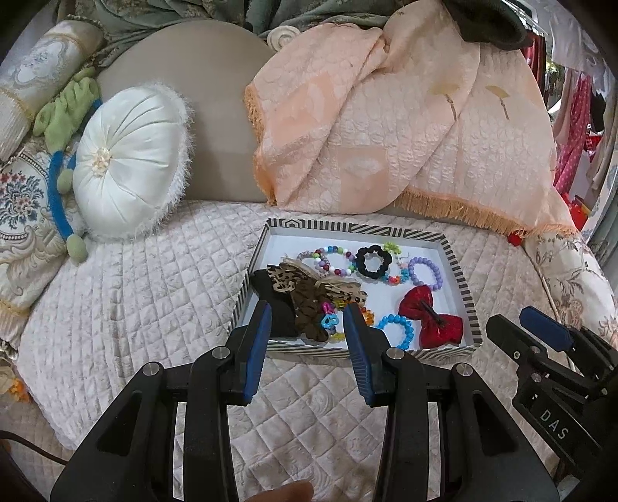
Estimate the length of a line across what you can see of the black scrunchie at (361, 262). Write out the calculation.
True size ≈ 5.6 cm
Opposite edges: (356, 253), (387, 269)
Apparent size = √((387 − 356)² + (269 − 253)²) = 35 px
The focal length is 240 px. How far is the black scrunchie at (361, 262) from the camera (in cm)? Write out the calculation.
Distance from the camera = focal length × true size ÷ apparent size = 240 × 5.6 ÷ 35 = 38.4 cm
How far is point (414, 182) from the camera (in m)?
0.421
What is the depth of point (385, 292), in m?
0.341
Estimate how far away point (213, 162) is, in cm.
51.3
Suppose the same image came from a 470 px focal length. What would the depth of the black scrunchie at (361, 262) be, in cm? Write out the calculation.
Distance from the camera = focal length × true size ÷ apparent size = 470 × 5.6 ÷ 35 = 75.2 cm
